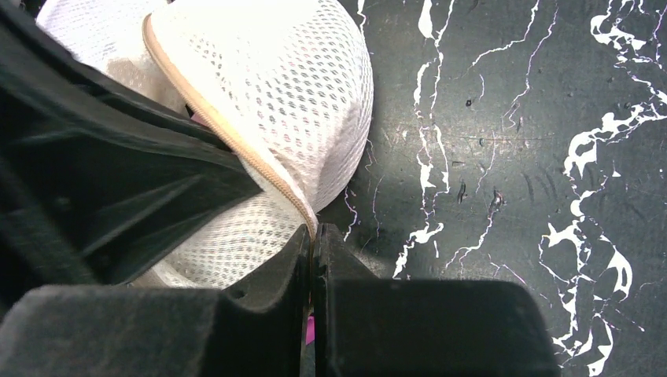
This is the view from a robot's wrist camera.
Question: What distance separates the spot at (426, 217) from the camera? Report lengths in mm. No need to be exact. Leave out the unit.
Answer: 223

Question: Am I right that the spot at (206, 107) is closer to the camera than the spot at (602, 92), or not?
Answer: Yep

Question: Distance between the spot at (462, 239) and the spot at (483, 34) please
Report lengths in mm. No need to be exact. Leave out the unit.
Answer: 129

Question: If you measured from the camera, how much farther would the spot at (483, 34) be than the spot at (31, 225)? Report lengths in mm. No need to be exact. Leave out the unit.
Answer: 122

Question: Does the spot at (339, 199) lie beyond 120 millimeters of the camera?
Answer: Yep

